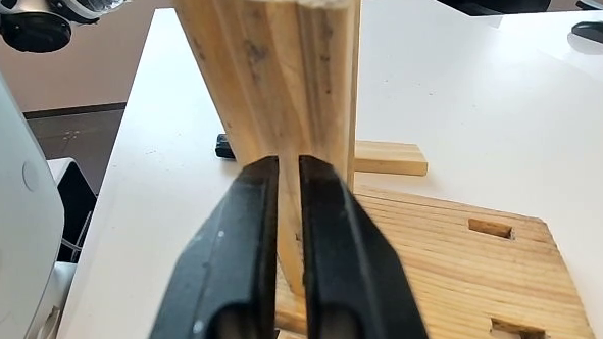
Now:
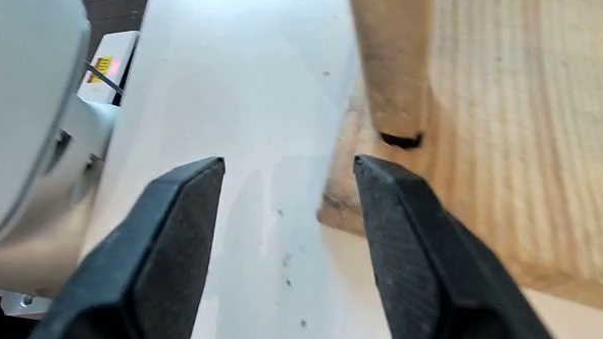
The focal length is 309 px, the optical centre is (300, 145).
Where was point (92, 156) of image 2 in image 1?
[53, 308]
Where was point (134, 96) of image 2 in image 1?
[84, 256]
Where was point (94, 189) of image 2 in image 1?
[53, 334]
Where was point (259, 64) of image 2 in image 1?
[180, 225]
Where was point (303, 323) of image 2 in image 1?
out of view
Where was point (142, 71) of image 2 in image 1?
[91, 235]
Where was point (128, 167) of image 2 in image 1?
[78, 314]
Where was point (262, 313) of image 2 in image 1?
out of view
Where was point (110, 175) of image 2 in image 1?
[65, 321]
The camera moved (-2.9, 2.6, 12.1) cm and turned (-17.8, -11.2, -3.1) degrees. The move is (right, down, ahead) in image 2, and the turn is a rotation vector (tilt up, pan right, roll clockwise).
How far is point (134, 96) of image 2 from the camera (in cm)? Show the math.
In image 1: (84, 256)
Lens distortion: small
Without the rotation = (84, 256) rotated by (17.8, 11.2, 3.1) degrees = (170, 141)
Shift in y = 141 - 96 = 45 px
Pixels from centre = 141 - 145 = -4 px
Depth = (focal length × move down - pixels from centre × move ahead) / shift = (309 × 2.6 - (-4) × 12.1) / 45 = (803.4 - (-48.4)) / 45 = 851.8 / 45 = 18.9 cm
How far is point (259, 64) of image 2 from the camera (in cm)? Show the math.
In image 1: (180, 225)
Lens distortion: small
Without the rotation = (180, 225) rotated by (17.8, 11.2, 3.1) degrees = (247, 121)
Shift in y = 121 - 64 = 57 px
Pixels from centre = 121 - 145 = -24 px
Depth = (focal length × move down - pixels from centre × move ahead) / shift = (309 × 2.6 - (-24) × 12.1) / 57 = (803.4 - (-290.4)) / 57 = 1093.8 / 57 = 19.2 cm
